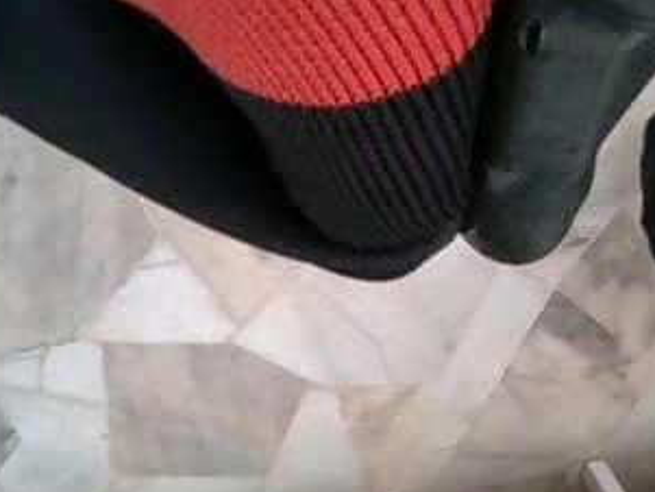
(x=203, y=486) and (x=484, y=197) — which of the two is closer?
(x=484, y=197)

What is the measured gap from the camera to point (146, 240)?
1.022 meters

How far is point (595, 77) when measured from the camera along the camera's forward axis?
2.67 inches

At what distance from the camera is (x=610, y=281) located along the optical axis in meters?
1.252

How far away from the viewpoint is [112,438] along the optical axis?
116.8cm

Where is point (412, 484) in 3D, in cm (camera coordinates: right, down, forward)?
(13.8, 38.9, 138.7)

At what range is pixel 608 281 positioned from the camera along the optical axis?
4.102 feet

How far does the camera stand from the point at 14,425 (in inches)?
44.03

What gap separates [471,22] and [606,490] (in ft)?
4.951

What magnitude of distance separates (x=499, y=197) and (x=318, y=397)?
45.80 inches

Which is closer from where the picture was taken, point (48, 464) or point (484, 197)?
point (484, 197)

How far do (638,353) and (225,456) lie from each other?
0.672 metres

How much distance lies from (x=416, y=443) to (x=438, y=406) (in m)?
0.078

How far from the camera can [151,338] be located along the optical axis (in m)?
1.096

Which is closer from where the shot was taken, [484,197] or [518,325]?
[484,197]

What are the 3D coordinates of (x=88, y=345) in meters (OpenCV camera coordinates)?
(-0.287, 0.121, 1.080)

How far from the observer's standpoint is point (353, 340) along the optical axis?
118.2 cm

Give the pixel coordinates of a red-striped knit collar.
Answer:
(316, 14)
